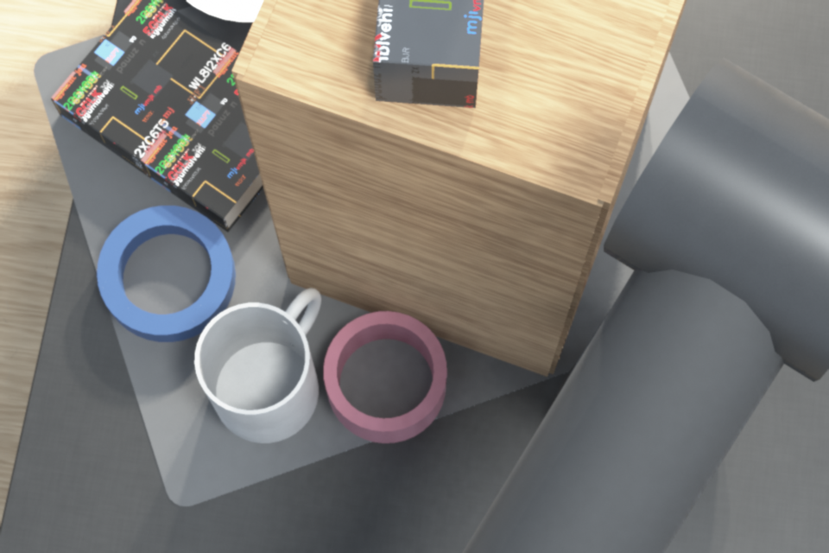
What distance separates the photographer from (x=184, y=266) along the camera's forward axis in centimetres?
134.7

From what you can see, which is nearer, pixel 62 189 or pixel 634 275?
pixel 634 275

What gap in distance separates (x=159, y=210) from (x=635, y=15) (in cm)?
52.0

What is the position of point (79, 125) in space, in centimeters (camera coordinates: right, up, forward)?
(-28.3, 12.7, 137.3)

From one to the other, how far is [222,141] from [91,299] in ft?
0.553

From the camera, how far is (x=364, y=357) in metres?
1.325

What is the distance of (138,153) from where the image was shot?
1338 mm

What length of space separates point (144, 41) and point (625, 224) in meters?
0.743

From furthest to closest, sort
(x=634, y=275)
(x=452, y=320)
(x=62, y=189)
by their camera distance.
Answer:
(x=62, y=189) > (x=452, y=320) > (x=634, y=275)

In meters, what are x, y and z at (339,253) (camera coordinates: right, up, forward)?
(-0.055, 0.017, 1.206)

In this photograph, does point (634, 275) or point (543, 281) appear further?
point (543, 281)

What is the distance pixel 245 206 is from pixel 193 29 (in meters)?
0.156

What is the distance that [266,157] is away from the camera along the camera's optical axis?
1059mm

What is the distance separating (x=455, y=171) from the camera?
0.953 meters

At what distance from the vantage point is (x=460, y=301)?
120.8 centimetres

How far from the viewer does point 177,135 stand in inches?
52.87

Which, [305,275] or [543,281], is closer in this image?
[543,281]

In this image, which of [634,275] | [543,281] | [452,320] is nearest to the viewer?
[634,275]

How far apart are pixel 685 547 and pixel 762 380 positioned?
576 millimetres

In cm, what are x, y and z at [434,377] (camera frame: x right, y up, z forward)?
(1.6, -7.8, 127.0)

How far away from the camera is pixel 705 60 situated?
55.12 inches

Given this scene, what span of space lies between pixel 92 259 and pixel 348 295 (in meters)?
0.219

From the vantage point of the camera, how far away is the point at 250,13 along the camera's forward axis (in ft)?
4.573
